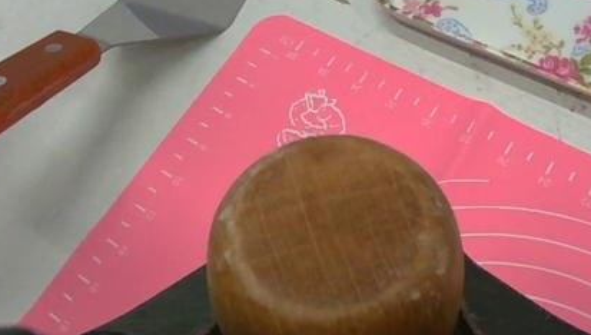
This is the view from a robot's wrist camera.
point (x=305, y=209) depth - 8 cm.
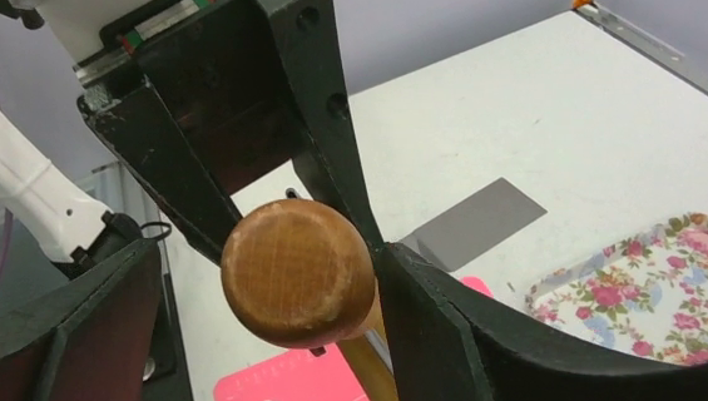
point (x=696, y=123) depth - 70 cm.
